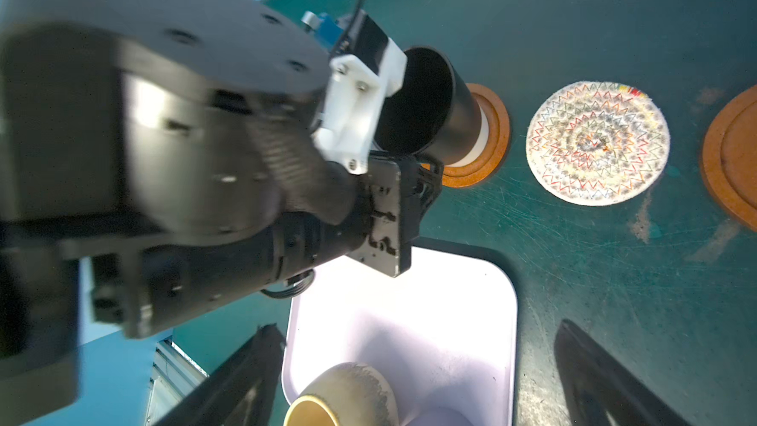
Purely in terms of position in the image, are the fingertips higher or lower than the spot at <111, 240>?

lower

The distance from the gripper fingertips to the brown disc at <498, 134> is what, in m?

approx. 0.238 m

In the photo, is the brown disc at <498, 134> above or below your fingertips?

above

